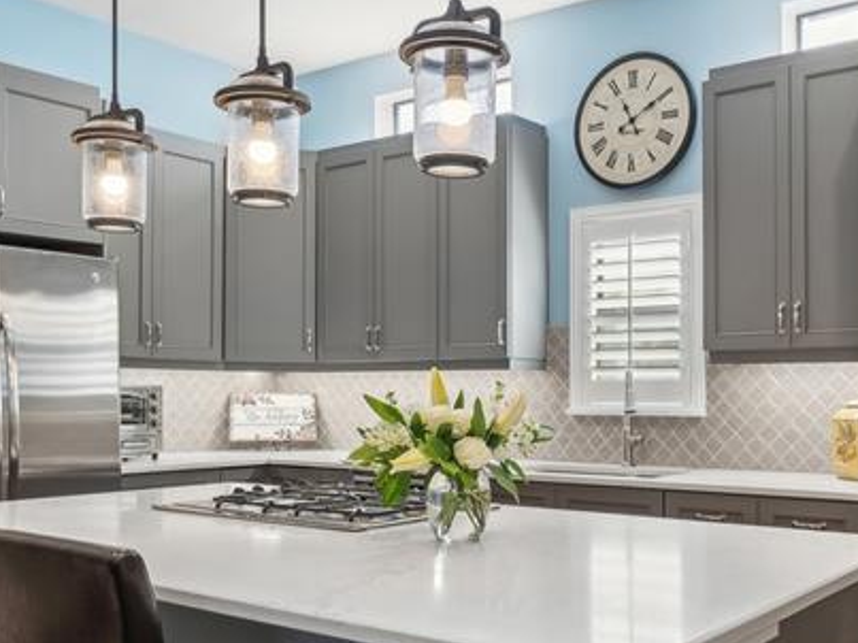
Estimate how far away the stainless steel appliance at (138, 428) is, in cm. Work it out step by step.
Edges: (140, 385), (140, 462)
Actual size ≈ 37.7 cm
Size in the image = 462 − 385 = 77 px
Focal length ≈ 1030 px
Depth = focal length × actual size ÷ size in the image = 1030 × 37.7 ÷ 77 = 504.3 cm
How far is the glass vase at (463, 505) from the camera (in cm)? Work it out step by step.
Edges: (438, 470), (438, 544)
Actual size ≈ 15.6 cm
Size in the image = 544 − 470 = 74 px
Depth = focal length × actual size ÷ size in the image = 1030 × 15.6 ÷ 74 = 217.1 cm
